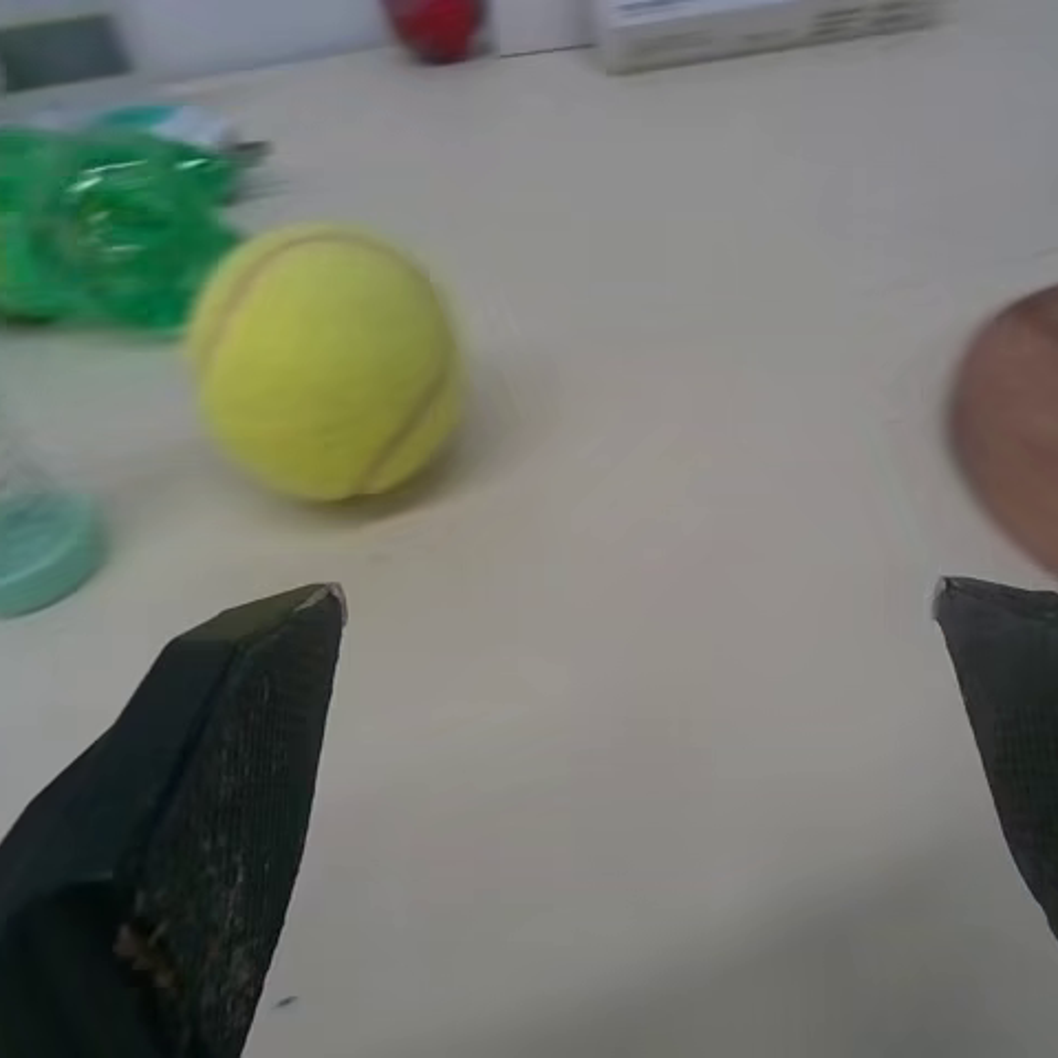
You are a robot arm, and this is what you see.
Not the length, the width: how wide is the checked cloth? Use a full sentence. I don't see a checked cloth.
